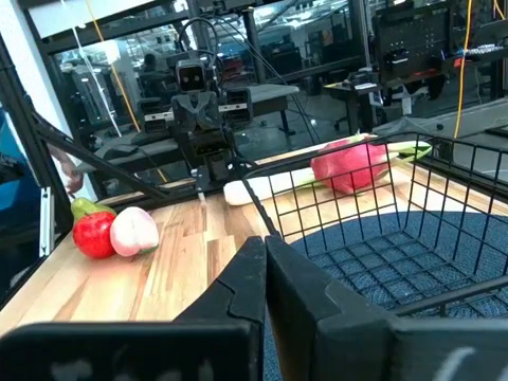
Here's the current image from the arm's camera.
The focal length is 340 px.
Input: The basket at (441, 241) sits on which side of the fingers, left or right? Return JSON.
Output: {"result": "right"}
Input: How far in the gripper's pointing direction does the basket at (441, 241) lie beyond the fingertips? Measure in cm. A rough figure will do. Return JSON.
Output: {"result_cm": 26}
